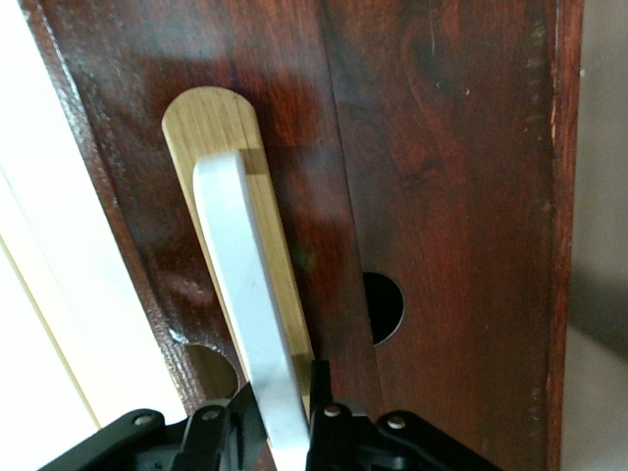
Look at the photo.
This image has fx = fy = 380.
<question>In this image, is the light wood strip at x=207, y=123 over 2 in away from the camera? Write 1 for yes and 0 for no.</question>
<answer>1</answer>
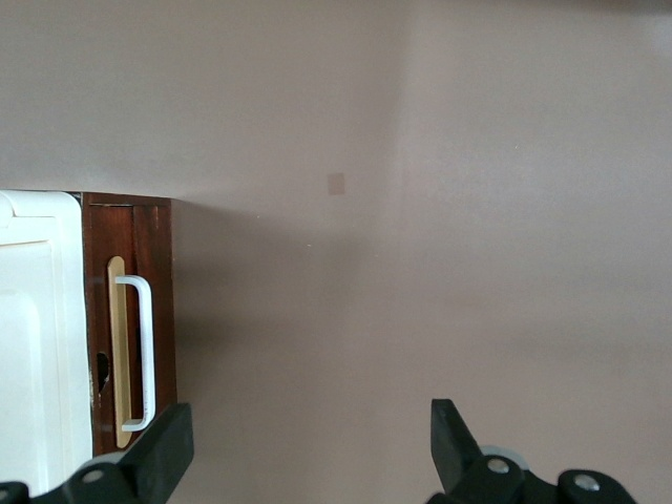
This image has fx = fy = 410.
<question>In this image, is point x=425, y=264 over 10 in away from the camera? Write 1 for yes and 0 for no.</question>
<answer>1</answer>
